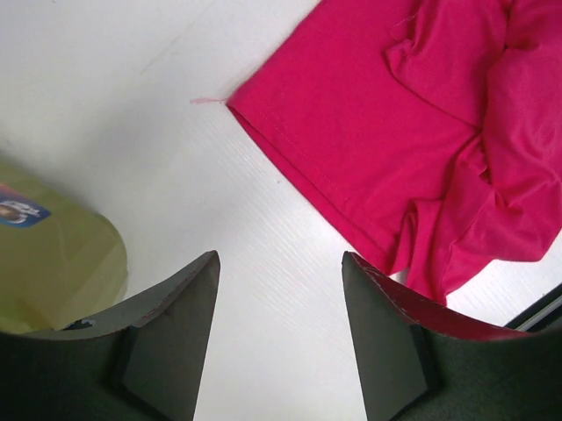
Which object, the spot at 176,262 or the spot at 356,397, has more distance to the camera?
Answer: The spot at 356,397
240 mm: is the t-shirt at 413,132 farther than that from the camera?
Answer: Yes
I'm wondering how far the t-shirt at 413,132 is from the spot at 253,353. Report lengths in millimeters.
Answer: 272 mm
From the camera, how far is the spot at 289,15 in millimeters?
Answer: 268 mm
